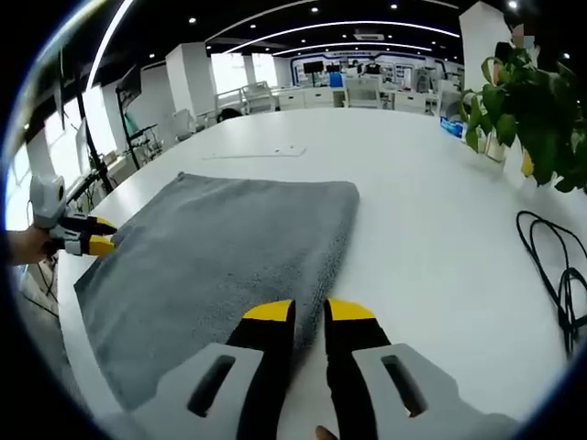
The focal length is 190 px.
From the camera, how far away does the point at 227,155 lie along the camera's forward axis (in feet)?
1.468

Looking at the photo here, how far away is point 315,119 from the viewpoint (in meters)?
0.631

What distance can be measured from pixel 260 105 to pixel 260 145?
262.4 cm

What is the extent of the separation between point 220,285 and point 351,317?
126mm

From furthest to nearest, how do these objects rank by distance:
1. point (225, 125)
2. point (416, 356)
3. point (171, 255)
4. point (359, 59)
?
point (359, 59) → point (225, 125) → point (171, 255) → point (416, 356)

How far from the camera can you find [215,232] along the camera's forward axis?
222 millimetres

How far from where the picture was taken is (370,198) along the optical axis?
0.776 ft

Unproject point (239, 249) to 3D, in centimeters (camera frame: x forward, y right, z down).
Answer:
(19.3, -6.6, 3.7)

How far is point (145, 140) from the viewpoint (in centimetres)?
166.6

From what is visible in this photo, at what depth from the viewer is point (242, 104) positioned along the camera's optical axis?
8.205 ft

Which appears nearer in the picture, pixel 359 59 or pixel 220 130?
pixel 220 130

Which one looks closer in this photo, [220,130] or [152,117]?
[220,130]

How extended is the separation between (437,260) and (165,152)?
3.297ft

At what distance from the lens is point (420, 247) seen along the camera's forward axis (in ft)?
0.548

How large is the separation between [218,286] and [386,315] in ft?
0.478

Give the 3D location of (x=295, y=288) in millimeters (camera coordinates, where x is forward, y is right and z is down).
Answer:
(147, -6, 59)

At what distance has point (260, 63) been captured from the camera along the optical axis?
501.9 cm

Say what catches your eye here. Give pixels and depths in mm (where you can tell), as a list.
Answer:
- black cable (559, 275)
- towel (220, 257): 189 mm
